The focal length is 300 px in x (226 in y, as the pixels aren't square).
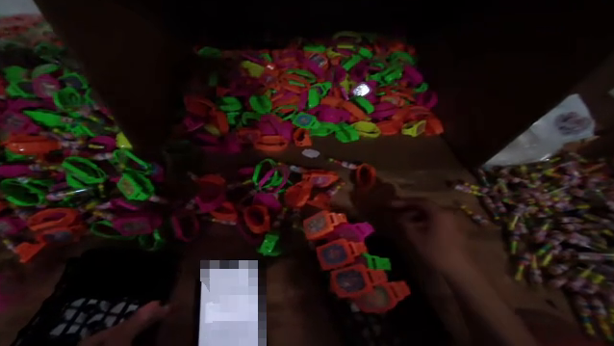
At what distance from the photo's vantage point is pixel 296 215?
40.0cm

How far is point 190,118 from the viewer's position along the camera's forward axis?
485mm

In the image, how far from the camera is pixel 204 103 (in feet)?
1.638

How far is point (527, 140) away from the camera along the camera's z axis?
448 millimetres

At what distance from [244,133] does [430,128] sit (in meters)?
0.327

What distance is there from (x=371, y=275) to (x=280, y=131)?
1.098 feet

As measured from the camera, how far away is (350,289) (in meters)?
0.274

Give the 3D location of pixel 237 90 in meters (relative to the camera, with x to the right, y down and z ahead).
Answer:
(-0.118, -0.185, 0.517)

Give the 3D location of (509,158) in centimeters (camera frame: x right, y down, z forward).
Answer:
(31.0, -2.8, 48.7)

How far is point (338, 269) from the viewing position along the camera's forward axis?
0.288m

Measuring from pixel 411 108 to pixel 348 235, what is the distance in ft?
1.282

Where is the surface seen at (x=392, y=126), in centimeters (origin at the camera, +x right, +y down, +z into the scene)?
(15.3, -10.9, 56.2)

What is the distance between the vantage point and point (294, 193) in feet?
1.386

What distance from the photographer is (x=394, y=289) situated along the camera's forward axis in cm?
26.6

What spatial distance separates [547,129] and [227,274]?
1.661 ft

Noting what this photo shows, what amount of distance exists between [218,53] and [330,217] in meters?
0.429

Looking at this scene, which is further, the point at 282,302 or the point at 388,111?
the point at 388,111

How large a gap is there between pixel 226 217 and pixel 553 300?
42.7 cm

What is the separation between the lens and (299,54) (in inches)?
22.04
